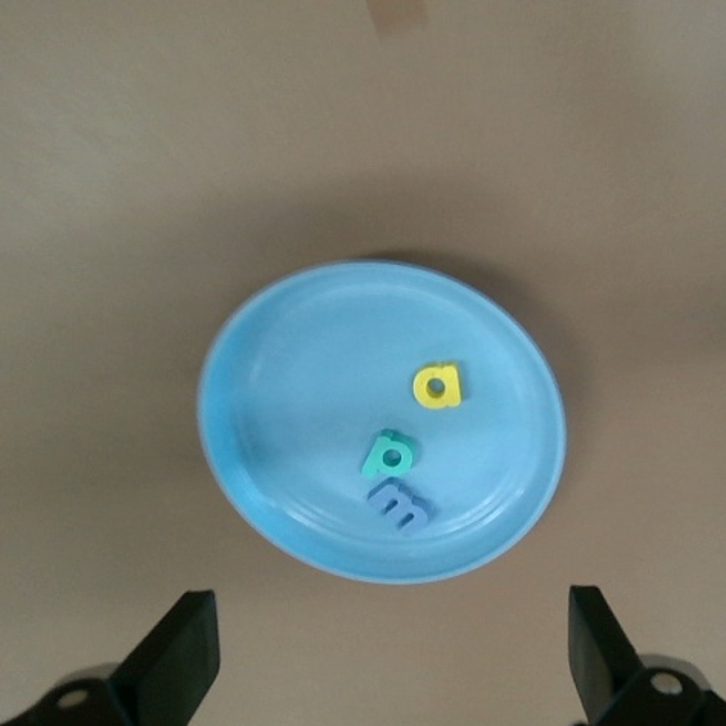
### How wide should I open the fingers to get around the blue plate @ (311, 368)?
19.7 centimetres or so.

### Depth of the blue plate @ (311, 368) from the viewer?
Close to 32.6 centimetres.

